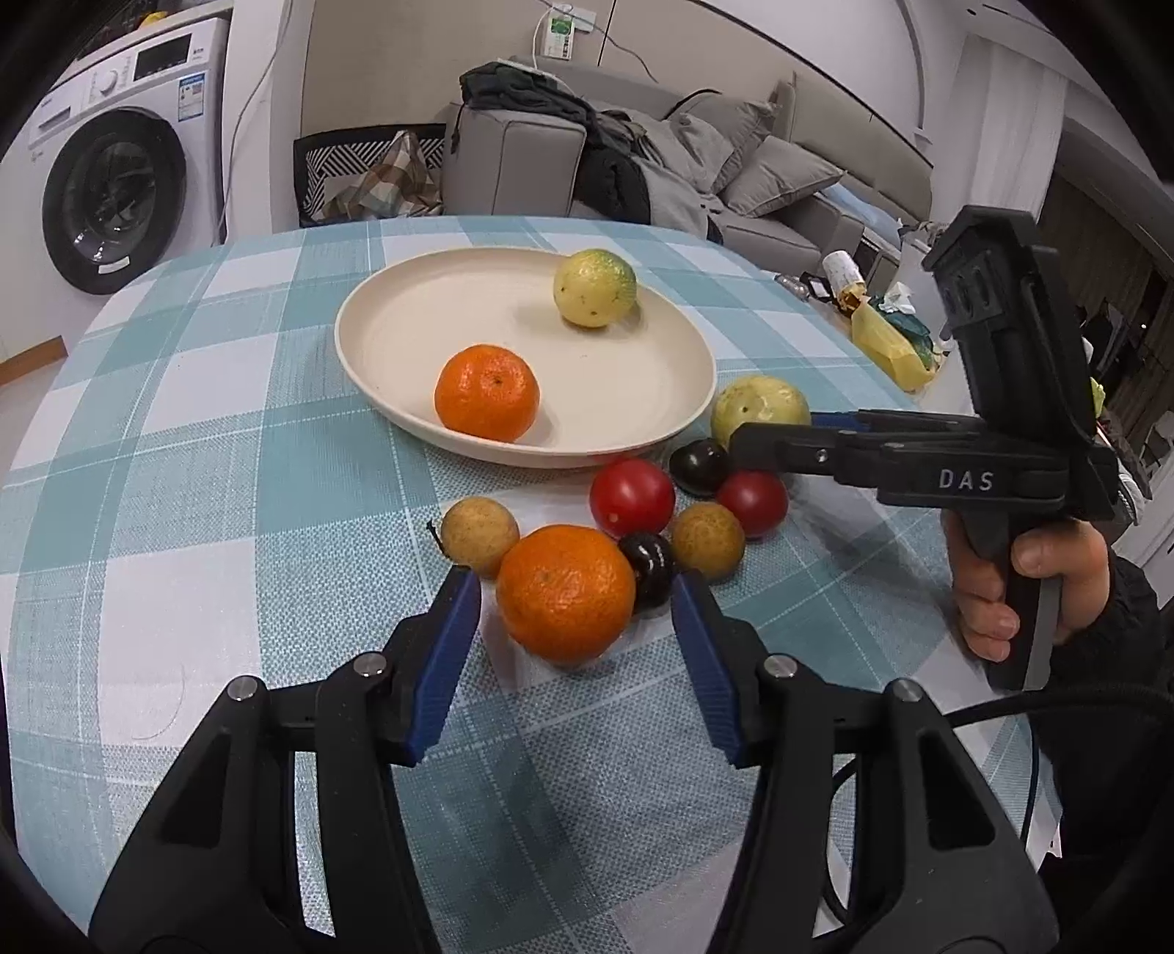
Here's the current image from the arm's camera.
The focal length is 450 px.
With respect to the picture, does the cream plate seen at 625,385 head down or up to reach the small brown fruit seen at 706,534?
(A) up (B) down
(B)

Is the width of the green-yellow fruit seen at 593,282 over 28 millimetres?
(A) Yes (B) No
(A)

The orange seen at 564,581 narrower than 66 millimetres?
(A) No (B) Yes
(B)

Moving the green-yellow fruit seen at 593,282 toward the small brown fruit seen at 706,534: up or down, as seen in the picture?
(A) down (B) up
(A)

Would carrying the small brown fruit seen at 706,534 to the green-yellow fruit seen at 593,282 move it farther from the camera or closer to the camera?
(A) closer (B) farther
(B)

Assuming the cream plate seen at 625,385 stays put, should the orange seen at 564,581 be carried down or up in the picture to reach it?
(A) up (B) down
(A)

